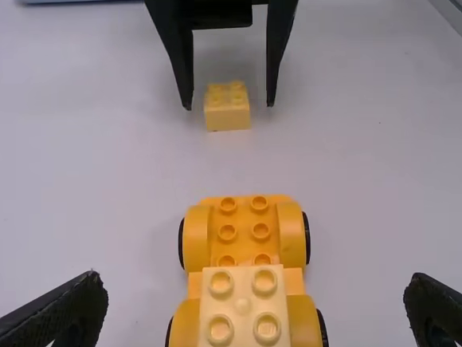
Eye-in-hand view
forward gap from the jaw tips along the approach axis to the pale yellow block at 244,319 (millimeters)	6
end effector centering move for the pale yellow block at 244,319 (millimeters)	left: 3 and down: 20
